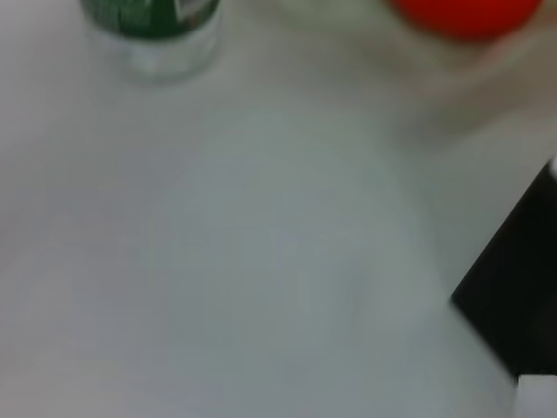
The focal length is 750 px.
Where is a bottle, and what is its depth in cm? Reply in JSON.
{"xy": [148, 1], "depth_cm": 29.3}
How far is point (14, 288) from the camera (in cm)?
29.5
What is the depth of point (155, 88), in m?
0.341
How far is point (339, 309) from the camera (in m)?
0.313
